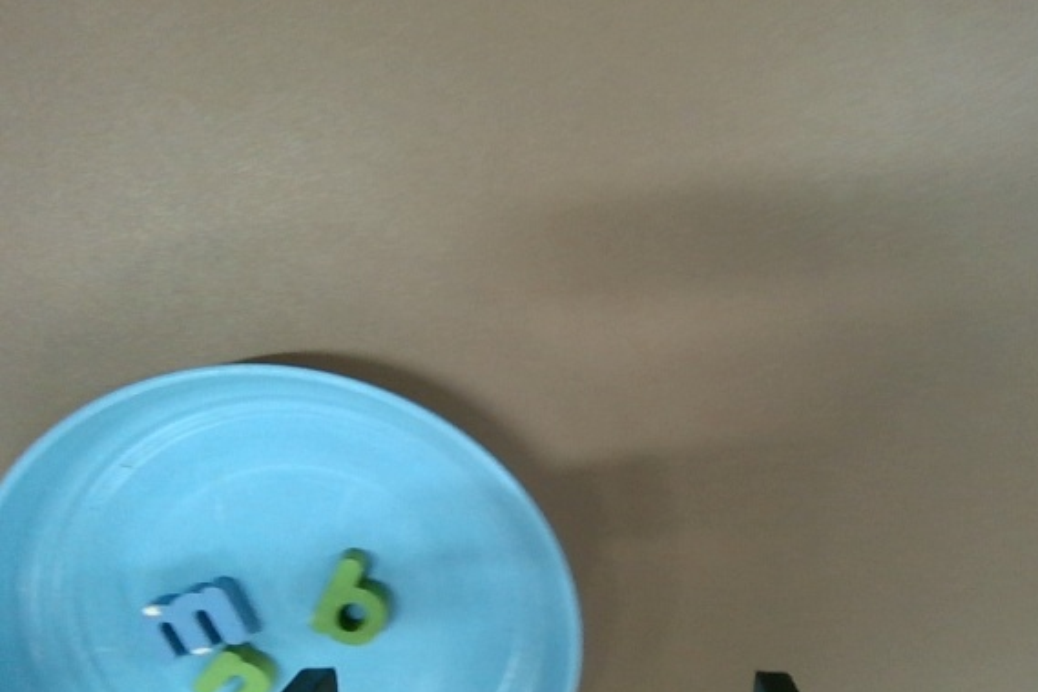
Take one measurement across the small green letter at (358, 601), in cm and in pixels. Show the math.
Actual span: about 2.3 cm
Endpoints: (328, 586), (387, 615)
Span in the image = sqrt((387 - 328)^2 + (615 - 586)^2) = 66 px
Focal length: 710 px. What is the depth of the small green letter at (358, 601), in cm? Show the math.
Depth = focal length * actual span / span in the image = 710 * 2.3 / 66 = 24.7 cm
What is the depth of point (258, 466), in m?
0.242
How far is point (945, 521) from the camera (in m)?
0.275
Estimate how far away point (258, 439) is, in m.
0.237
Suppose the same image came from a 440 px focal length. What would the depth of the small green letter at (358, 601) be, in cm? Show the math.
Depth = focal length * actual span / span in the image = 440 * 2.3 / 66 = 15.3 cm
